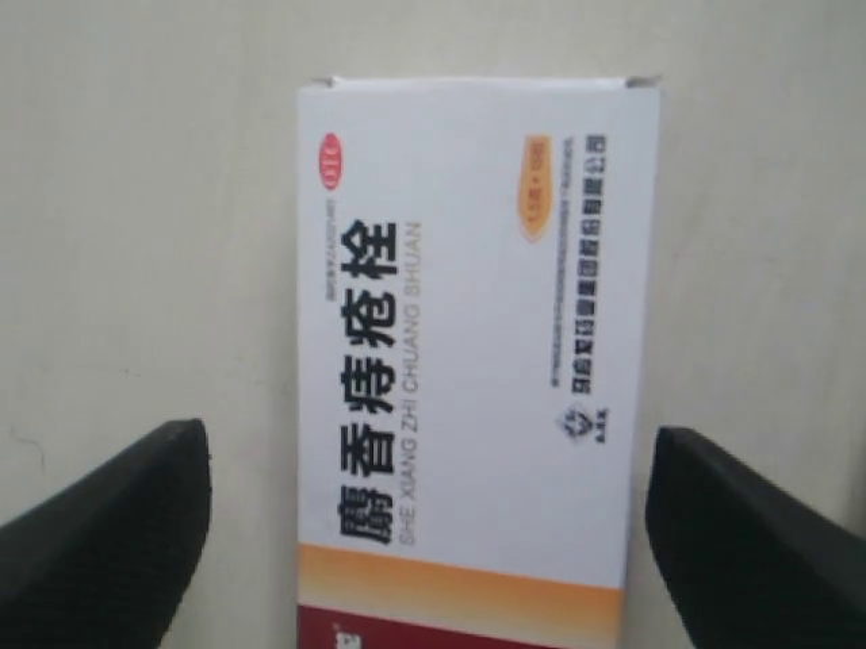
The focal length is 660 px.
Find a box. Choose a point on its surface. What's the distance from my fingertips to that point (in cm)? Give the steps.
Where the fingertips would meet: at (439, 471), depth ≈ 12.0 cm
Box: at (474, 210), depth ≈ 10.7 cm
Ahead = object depth − fingertip depth = 10.7 − 12.0 = -1.3 cm
Right of the fingertips ≈ 0.5 cm
Down from the fingertips ≈ -4.5 cm
Straight-line distance = √(ahead² + right² + down²) = √((-1.3)² + 0.5² + (-4.5)²) = 4.7 cm
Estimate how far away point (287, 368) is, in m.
0.152
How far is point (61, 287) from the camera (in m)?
0.162
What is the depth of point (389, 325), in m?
0.113
